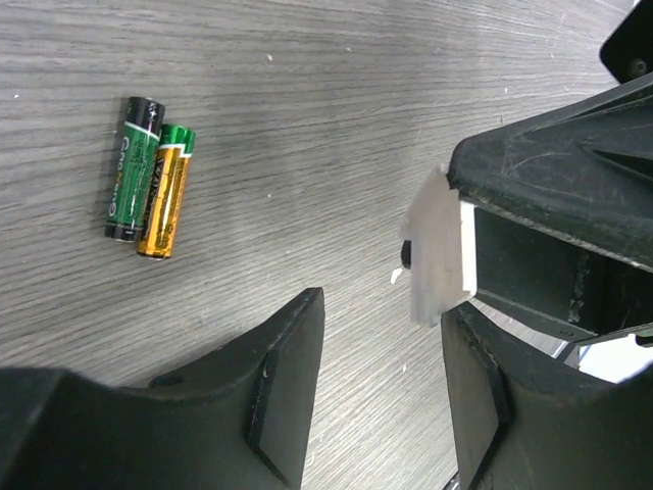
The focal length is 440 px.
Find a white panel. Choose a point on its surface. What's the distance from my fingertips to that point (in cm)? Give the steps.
Where the fingertips would meet: at (379, 300), depth ≈ 14.9 cm
White panel: at (440, 260), depth ≈ 11.8 cm
Ahead = object depth - fingertip depth = 11.8 - 14.9 = -3.1 cm
Right of the fingertips ≈ 1.7 cm
Down from the fingertips ≈ -1.4 cm
Distance = √(ahead² + right² + down²) = √((-3.1)² + 1.7² + (-1.4)²) = 3.8 cm
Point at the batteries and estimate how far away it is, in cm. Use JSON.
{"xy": [151, 177], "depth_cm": 13.4}
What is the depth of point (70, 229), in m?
0.13
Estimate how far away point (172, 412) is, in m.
0.05
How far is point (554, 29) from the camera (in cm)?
38.1
